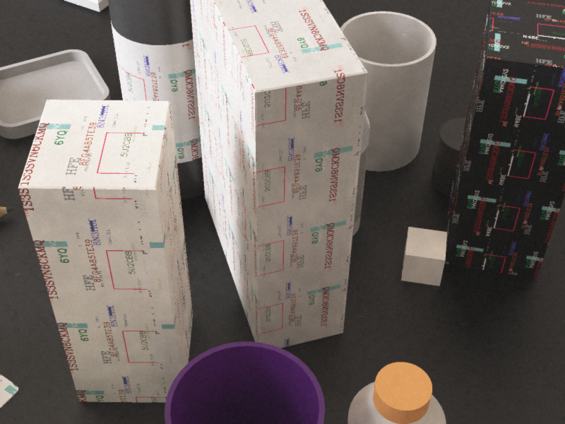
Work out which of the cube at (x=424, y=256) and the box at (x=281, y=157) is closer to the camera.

the box

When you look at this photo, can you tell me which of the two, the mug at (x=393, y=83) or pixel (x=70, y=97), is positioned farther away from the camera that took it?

pixel (x=70, y=97)

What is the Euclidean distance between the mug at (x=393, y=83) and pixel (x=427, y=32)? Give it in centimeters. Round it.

approximately 6 cm

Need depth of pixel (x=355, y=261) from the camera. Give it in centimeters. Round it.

approximately 66 cm

